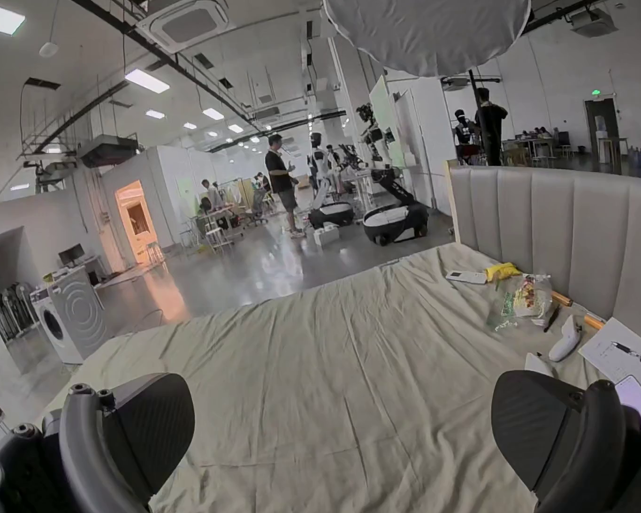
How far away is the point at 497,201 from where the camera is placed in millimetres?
755

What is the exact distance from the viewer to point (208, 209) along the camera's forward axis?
5969 mm

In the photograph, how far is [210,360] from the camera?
31.81 inches

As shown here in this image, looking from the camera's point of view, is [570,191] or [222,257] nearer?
[570,191]

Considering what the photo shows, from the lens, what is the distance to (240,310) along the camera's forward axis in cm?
113.5

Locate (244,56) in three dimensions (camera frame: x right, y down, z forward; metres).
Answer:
(-2.322, -5.717, 6.096)

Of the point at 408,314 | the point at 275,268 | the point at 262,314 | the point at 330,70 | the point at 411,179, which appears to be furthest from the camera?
the point at 330,70

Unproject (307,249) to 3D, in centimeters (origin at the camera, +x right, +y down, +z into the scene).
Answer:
(-17.7, -8.9, 362.6)

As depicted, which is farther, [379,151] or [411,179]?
[411,179]

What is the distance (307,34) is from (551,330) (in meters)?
7.723

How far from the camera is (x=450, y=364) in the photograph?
0.525 m

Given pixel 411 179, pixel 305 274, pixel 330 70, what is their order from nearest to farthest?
pixel 305 274 → pixel 411 179 → pixel 330 70

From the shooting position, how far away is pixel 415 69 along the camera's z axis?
0.962 meters

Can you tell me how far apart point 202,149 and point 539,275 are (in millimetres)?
8278

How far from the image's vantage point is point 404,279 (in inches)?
38.32

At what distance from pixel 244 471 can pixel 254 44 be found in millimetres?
8262

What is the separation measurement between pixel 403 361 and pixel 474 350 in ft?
0.571

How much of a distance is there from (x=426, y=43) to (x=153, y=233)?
7821 mm

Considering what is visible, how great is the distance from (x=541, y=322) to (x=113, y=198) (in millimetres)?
8767

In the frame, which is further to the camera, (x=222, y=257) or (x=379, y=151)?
(x=222, y=257)

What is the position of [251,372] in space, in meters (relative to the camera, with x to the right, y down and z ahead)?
(-0.201, 0.332, 0.707)

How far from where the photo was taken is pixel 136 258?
640.4 centimetres

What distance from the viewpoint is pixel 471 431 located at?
14.03 inches
